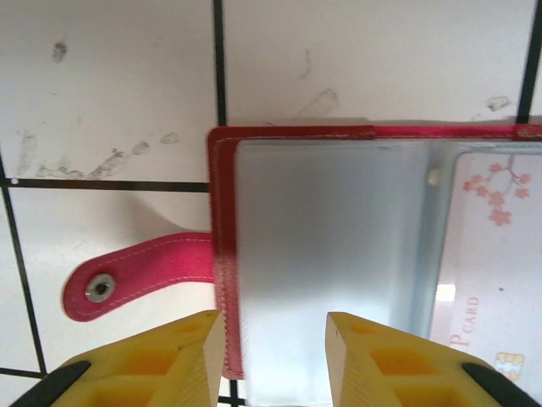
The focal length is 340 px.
**Question:** Forward gap along the gripper's pointing direction between gripper tips and the card holder located at x=222, y=212, in mm? Leave out the unit.
**Answer:** 41

**Question:** Where does the pale card located at x=495, y=271 sit, left or right, with respect to the gripper?
**Answer:** right

**Question:** alignment move for the frosted sleeve located at x=330, y=246, in mm?
**Answer:** right by 20 and up by 6

**Question:** Horizontally speaking, is the card holder located at x=222, y=212 right of the tool tip?
**Answer:** No.

**Question:** Given the gripper's current pointing direction, how far ahead of the fingertips is the frosted sleeve located at x=330, y=246, in mm? Leave out the unit.
**Answer:** 32

**Question:** What's the image-vertical offset of the pale card located at x=495, y=271 from the gripper's line in the wrist camera, in mm?
**Answer:** up by 3

**Question:** Forward gap along the gripper's pointing direction between gripper tips and the pale card located at x=495, y=271, in mm? Leave out the unit.
**Answer:** 21

